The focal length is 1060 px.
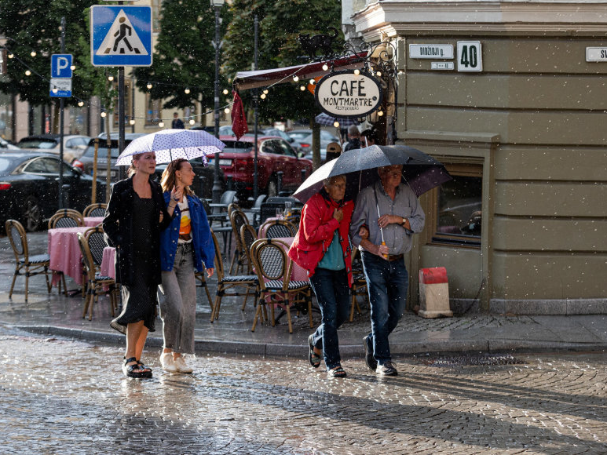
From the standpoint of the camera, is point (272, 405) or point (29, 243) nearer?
point (272, 405)

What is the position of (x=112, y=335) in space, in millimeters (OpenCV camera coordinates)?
(-1902, 1076, 10525)

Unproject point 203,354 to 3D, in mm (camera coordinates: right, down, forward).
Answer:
(-932, 1193, 9872)

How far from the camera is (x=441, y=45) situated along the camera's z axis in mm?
11661

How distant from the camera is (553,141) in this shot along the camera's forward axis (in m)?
11.6

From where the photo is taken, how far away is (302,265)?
841cm

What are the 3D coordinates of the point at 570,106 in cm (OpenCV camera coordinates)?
(293, -133, 1162)

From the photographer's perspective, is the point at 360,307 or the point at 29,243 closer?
the point at 360,307

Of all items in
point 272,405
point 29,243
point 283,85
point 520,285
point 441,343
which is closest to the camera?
point 272,405

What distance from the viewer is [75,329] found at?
10805 mm

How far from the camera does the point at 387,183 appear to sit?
28.5 feet

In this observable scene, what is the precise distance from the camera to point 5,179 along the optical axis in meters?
19.7

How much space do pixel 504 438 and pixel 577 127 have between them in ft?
18.9

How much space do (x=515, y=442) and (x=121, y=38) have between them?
6.36m

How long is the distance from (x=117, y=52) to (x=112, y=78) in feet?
65.4

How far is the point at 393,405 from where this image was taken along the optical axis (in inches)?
300

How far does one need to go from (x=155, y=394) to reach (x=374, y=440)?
81.7 inches

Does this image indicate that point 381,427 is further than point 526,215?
No

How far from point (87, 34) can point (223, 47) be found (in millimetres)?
14458

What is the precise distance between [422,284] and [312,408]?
419 centimetres

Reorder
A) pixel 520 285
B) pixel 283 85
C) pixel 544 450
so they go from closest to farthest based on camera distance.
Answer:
pixel 544 450, pixel 520 285, pixel 283 85

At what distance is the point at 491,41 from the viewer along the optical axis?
11577mm

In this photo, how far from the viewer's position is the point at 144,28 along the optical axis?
11057 mm
